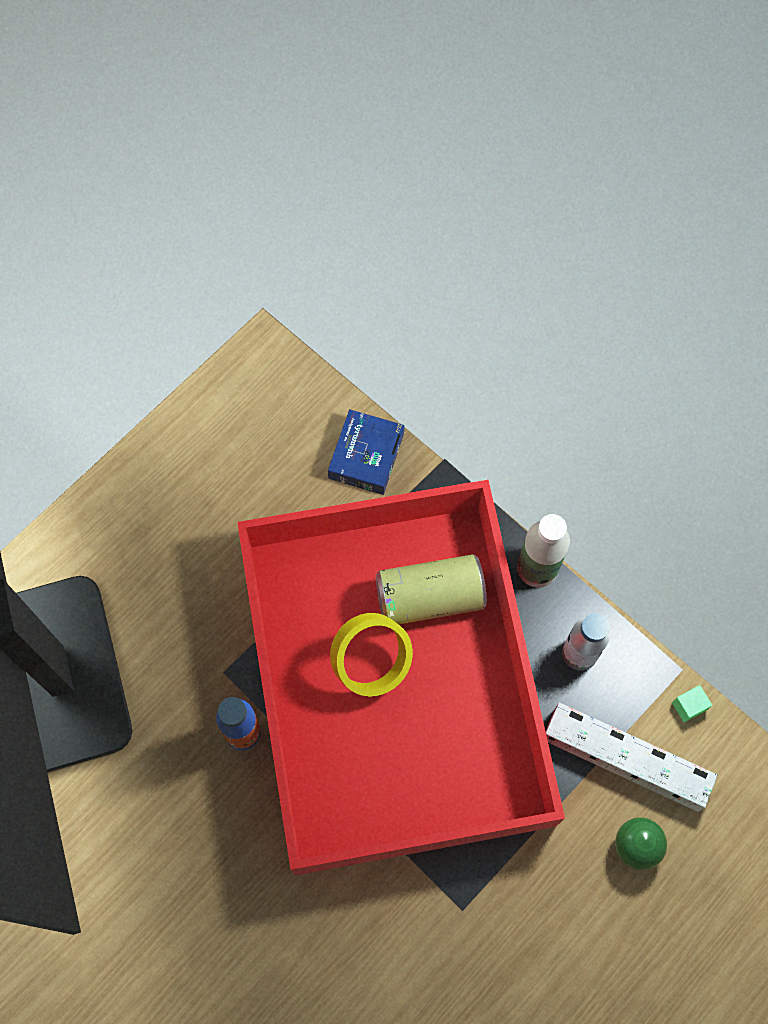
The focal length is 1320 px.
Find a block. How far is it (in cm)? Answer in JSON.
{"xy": [692, 703], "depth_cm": 151.7}
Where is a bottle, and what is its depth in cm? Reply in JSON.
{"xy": [543, 551], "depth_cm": 148.8}
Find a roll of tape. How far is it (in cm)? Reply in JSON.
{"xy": [395, 670], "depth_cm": 153.0}
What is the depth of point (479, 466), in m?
2.55
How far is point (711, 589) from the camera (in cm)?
246.9
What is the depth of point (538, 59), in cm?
288.3
